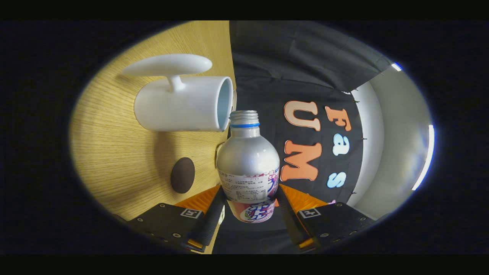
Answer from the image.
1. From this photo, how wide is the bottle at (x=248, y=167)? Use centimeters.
around 5.9cm
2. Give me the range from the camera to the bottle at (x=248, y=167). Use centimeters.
around 9.9cm
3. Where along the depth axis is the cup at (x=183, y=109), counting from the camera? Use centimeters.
around 8.8cm
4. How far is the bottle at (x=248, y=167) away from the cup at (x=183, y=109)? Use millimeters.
around 76mm
